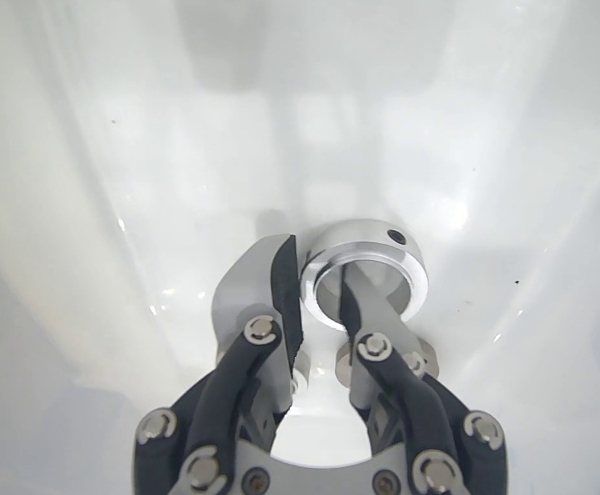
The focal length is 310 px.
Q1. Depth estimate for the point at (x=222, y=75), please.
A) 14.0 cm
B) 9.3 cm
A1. B

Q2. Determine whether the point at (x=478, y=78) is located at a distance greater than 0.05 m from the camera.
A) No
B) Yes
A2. B

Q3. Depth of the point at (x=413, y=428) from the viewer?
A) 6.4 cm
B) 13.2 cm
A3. A

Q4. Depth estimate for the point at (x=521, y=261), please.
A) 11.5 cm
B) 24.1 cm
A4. A

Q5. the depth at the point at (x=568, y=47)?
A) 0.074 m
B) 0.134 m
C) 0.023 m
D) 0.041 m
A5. A

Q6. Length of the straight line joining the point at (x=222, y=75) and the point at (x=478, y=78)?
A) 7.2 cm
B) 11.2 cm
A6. A

